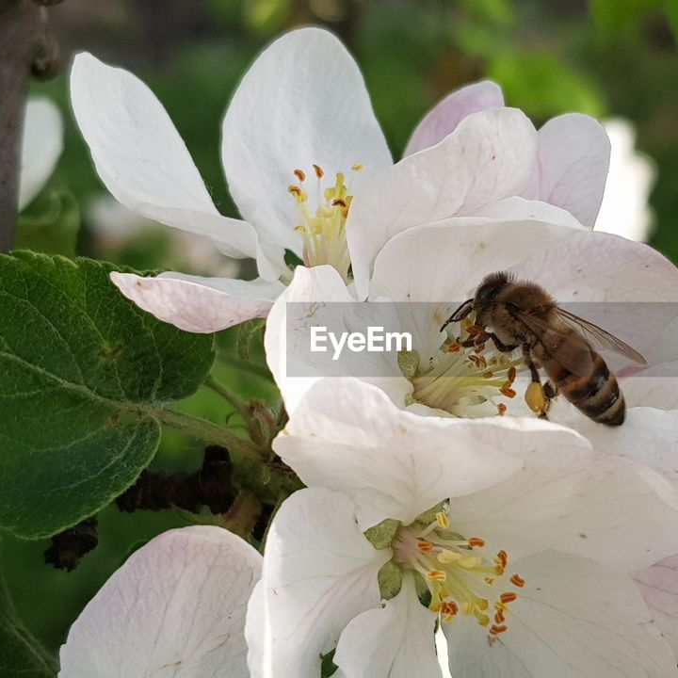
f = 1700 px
Let me know the depth of the white petal near (402, 449). Use m.
Answer:
0.121 metres
Give the true size of the white petal near (402, 449) along its longest axis. Use m.
Answer:
0.022 metres
How much does the bee measure along its longest side? Use m.
Answer:
0.016 metres
Tell me how far into the scene the bee sits, measured from the camera. Use m.
Answer:
0.146 metres
distance from the white petal near (402, 449) to the white blossom near (467, 546)? Use m.
Answer:
0.021 metres
